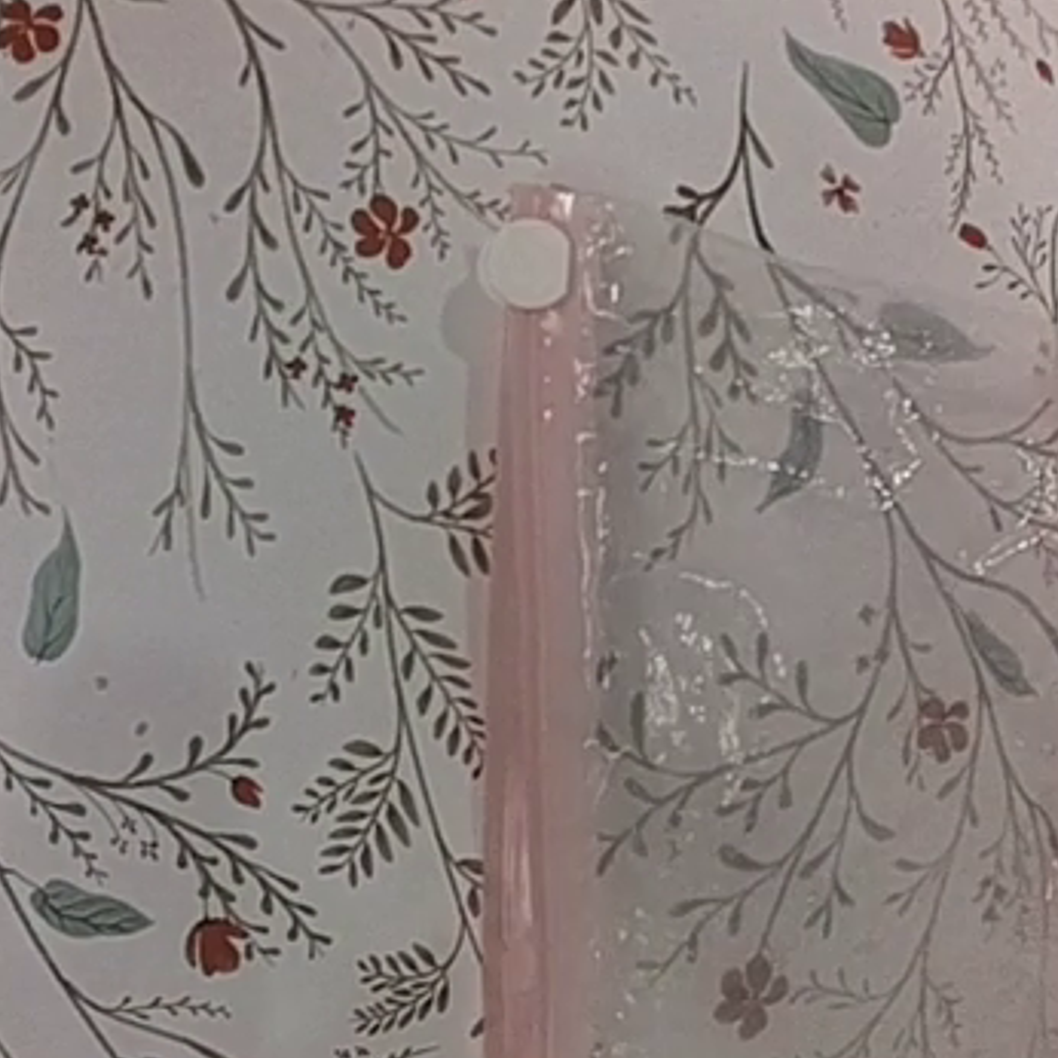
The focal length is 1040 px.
Operator: Looking at the picture, what's the actual width of the white slider @ [530, 264]? In cm, please. Answer in a sentence.
Robot: The real-world width of the white slider @ [530, 264] is close to 1.7 centimeters.
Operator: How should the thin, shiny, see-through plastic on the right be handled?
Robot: Grip it gently and avoid pulling hard or using sharp edges, so it doesn't tear or crease.
Operator: What's the camera's distance to the white slider @ [530, 264]? In cm, please. Answer in a sentence.
Robot: The white slider @ [530, 264] has a depth from the camera of 18.5 centimeters.
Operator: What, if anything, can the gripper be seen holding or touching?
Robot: Nothing; no gripper is visible
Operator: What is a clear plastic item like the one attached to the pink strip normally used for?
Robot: It looks like a clear pouch, which is normally used to store small items and keep them together.
